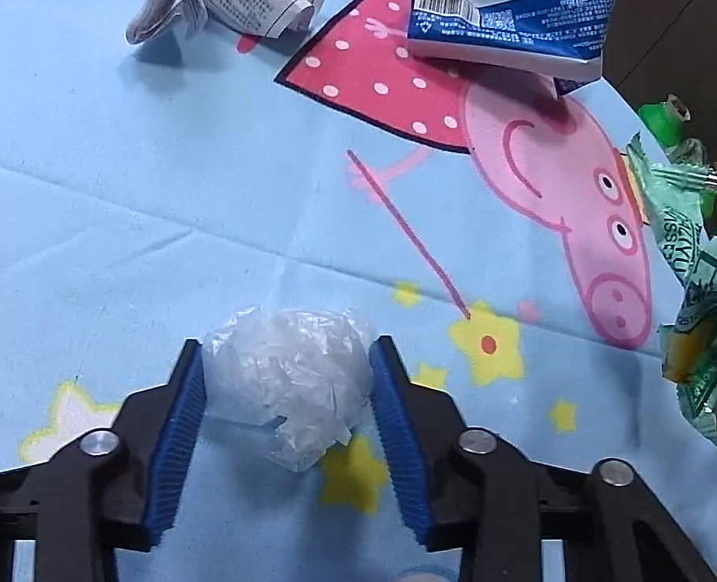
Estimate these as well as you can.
[INFO] real distance the point at [3, 349] to the point at [402, 201]: 5.8 inches
[INFO] nearer the camera, the point at [325, 50] or the point at [3, 349]: the point at [3, 349]
[INFO] the point at [266, 518] depth: 4.9 inches
[INFO] farther target (the point at [156, 253], the point at [496, 229]): the point at [496, 229]
[INFO] depth to the point at [402, 201]: 7.0 inches
[INFO] the point at [287, 56] depth: 7.4 inches
